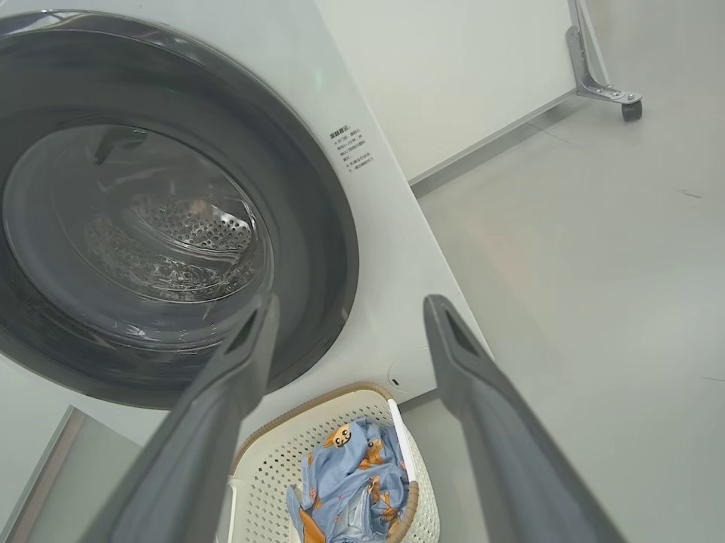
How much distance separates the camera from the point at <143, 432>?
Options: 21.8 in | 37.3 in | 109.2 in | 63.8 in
21.8 in
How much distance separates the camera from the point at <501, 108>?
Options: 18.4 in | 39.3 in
39.3 in
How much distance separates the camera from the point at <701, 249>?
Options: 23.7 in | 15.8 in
23.7 in
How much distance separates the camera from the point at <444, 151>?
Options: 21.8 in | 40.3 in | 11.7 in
40.3 in
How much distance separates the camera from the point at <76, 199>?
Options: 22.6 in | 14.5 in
14.5 in
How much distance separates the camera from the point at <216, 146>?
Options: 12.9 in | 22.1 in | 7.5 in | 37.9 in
12.9 in
